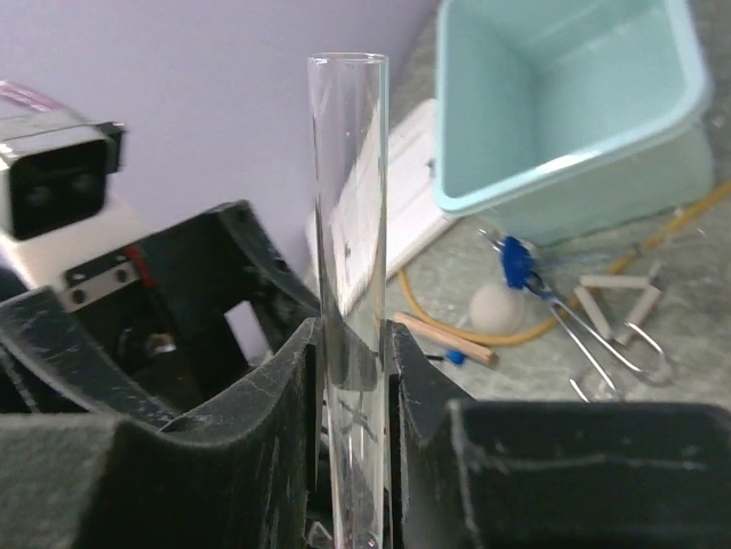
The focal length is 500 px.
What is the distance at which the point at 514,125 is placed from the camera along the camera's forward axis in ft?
1.809

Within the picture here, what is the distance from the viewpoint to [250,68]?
70.5cm

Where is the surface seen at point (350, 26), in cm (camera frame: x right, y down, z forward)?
(-2.4, -39.0, 77.8)

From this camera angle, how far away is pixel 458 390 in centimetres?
9.3

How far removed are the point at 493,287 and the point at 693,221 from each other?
19.3 centimetres

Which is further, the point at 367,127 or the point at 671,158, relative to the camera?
the point at 671,158

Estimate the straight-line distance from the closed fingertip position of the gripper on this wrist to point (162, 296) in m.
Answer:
0.112

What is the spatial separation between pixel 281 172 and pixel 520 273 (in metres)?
0.436

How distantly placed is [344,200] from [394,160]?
2.074 ft

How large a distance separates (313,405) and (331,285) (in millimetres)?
31

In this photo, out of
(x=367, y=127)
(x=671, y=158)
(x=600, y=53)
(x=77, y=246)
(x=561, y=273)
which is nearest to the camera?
(x=367, y=127)

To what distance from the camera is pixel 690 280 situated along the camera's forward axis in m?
0.399

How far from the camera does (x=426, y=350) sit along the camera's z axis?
1.870 ft

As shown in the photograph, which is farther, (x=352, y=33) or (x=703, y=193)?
(x=352, y=33)

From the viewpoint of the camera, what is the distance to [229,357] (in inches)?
9.75

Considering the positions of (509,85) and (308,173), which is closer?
(509,85)

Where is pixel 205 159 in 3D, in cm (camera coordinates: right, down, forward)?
(-22.5, -16.1, 70.0)

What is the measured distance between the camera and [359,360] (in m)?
0.138

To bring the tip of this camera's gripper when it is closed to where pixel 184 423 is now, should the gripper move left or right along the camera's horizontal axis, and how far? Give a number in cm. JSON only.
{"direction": "left", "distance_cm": 2.5}

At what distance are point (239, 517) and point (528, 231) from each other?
17.69 inches

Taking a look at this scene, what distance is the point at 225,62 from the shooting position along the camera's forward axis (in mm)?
683

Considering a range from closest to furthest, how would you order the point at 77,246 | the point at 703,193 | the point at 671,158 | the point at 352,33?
the point at 77,246, the point at 671,158, the point at 703,193, the point at 352,33

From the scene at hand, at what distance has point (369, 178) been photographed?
129 millimetres

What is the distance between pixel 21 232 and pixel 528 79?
565 millimetres

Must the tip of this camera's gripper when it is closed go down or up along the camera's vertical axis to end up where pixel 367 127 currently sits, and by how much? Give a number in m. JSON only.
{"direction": "up", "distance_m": 0.055}

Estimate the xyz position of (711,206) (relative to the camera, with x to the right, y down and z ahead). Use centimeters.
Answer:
(29.2, -5.7, 40.7)

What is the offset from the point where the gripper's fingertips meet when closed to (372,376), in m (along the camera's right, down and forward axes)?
(0.004, 0.011, -0.009)
